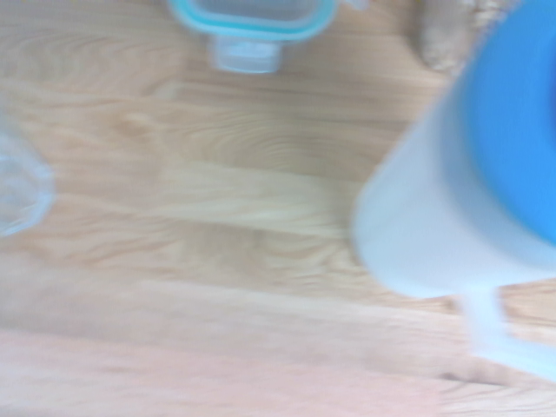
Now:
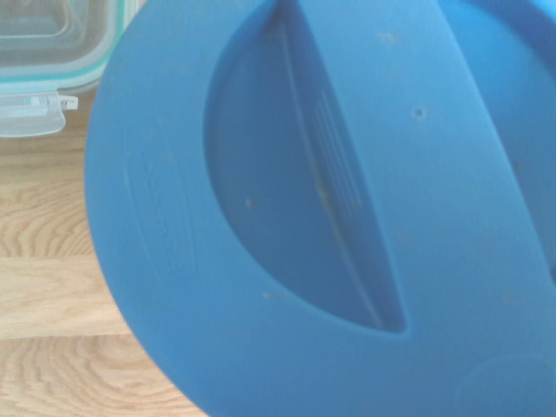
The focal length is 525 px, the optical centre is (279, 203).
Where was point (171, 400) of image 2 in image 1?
[311, 285]
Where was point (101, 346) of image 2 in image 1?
[264, 237]
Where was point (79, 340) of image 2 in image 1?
[249, 230]
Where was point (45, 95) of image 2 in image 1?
[264, 43]
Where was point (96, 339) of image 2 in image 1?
[262, 232]
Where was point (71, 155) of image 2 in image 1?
[255, 92]
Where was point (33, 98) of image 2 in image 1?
[255, 44]
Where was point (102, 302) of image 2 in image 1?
[270, 206]
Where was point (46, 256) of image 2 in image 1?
[230, 165]
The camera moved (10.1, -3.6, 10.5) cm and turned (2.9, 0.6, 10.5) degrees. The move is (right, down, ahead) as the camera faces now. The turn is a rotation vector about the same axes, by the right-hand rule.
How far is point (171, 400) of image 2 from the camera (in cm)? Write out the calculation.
Match in image 1: (311, 285)
Lens distortion: small
With the camera's turn undone = (311, 285) rotated by (-2.9, -0.6, -10.5) degrees = (323, 305)
Parallax in x = 323 - 171 = 152 px
Pixels from centre = 323 - 279 = 44 px
Depth = (focal length × move right - pixels from centre × move ahead) / parallax = (525 × 10.1 - 44 × 10.5) / 152 = (5302.5 - 462) / 152 = 4840.5 / 152 = 31.8 cm
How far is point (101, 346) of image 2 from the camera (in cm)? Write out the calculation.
Match in image 1: (264, 237)
Lens distortion: small
With the camera's turn undone = (264, 237) rotated by (-2.9, -0.6, -10.5) degrees = (267, 266)
Parallax in x = 267 - 101 = 166 px
Pixels from centre = 267 - 279 = -12 px
Depth = (focal length × move right - pixels from centre × move ahead) / parallax = (525 × 10.1 - (-12) × 10.5) / 166 = (5302.5 - (-126)) / 166 = 5428.5 / 166 = 32.7 cm
